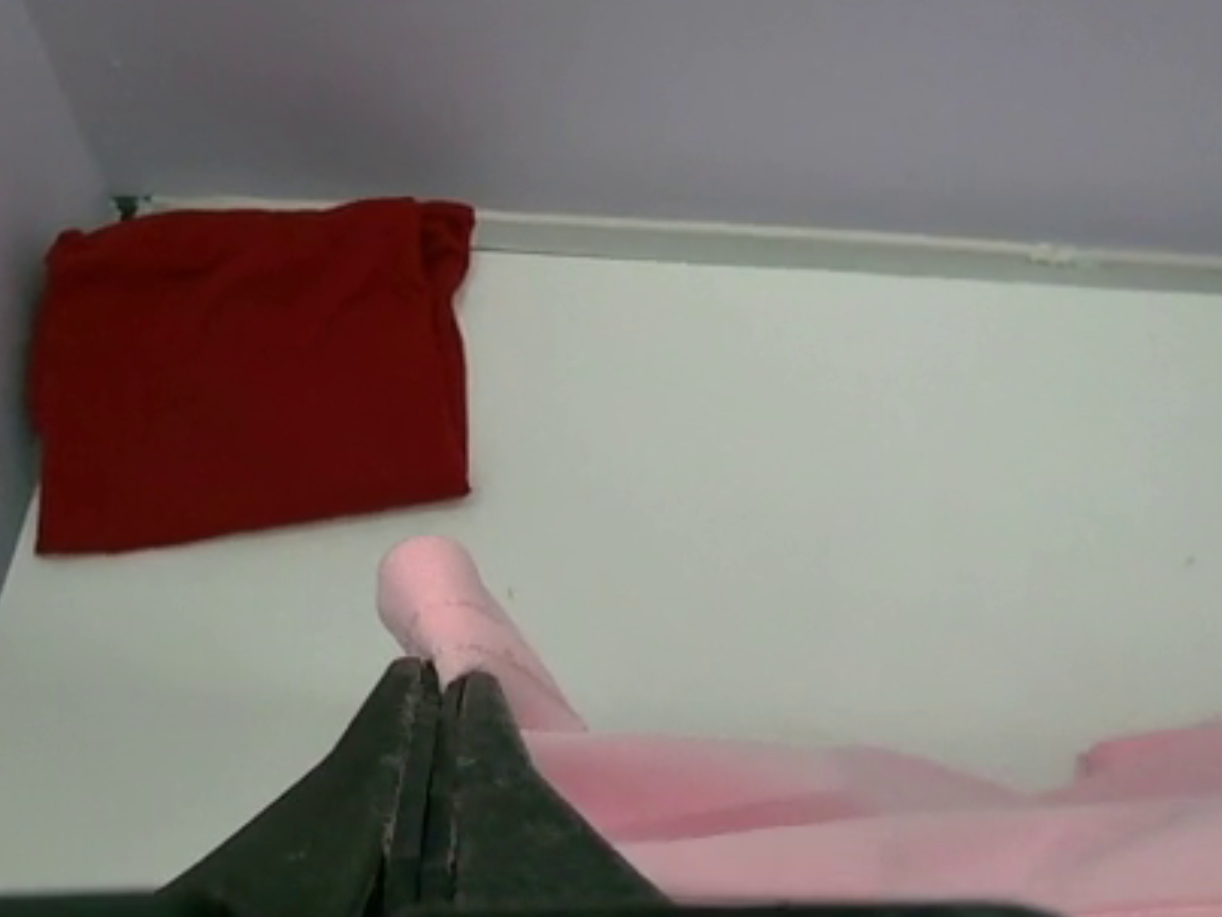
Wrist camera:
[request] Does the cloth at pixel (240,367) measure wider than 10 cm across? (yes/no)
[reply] yes
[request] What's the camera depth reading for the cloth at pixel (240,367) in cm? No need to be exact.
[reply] 69
